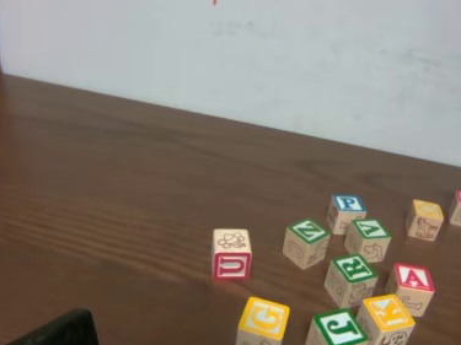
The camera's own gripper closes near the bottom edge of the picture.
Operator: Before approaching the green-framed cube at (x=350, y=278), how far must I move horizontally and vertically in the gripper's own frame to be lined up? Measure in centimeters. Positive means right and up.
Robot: [5.1, -12.7]
